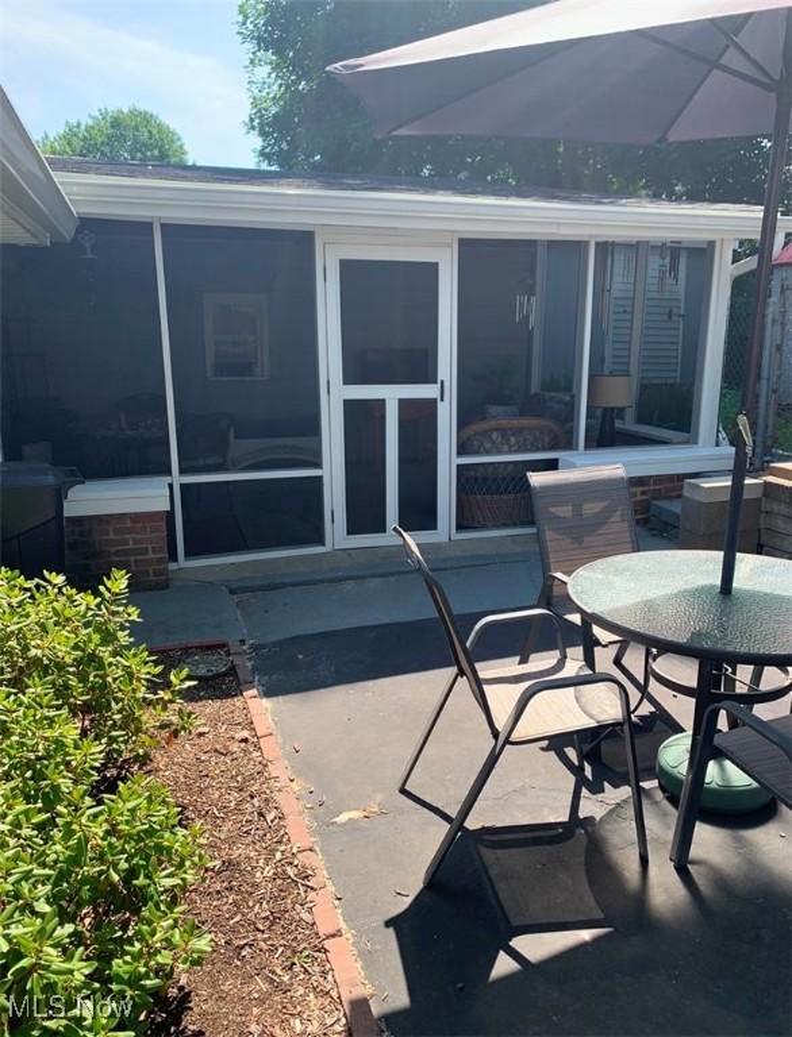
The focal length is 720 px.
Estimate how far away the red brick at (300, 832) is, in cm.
237.8
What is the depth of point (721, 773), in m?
2.416
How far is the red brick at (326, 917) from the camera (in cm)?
202.3
